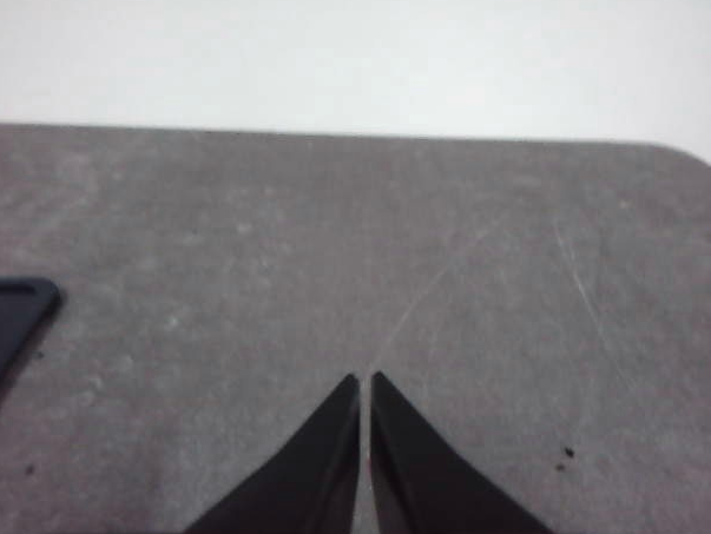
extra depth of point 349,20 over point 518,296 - 9.4 in
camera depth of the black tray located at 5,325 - 12.8 in
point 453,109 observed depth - 27.2 in
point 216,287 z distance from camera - 15.0 in
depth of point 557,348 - 13.4 in
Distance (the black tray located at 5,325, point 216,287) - 5.0 in
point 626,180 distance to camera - 24.0 in
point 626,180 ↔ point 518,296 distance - 12.4 in
